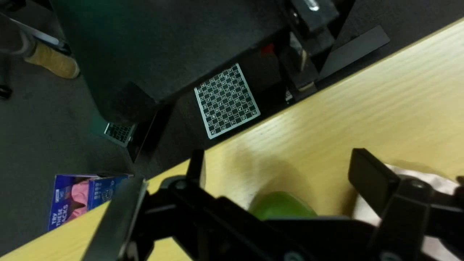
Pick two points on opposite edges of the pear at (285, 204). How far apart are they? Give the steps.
True span ≈ 5.5 cm
Edges: (250, 206), (307, 204)
Apparent span = √((307 - 250)² + (206 - 204)²) = 57 px
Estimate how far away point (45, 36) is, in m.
1.122
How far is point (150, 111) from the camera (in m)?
0.201
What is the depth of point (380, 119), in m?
0.246
